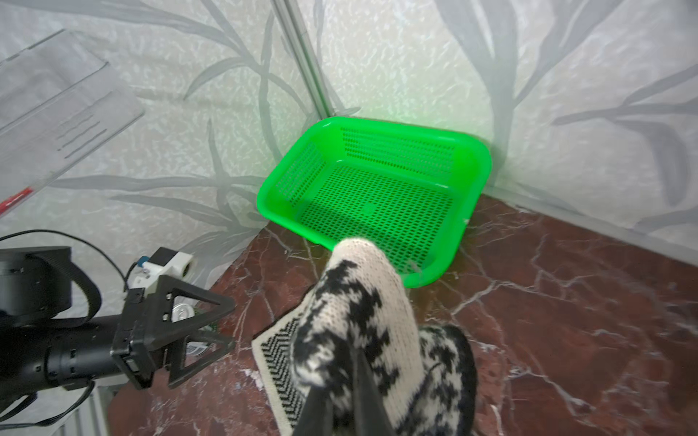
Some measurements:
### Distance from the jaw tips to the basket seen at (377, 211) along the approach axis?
38.3cm.

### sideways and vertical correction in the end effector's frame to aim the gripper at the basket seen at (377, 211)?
6.9cm to the right, 11.6cm down.

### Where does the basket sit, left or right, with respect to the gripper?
Right.

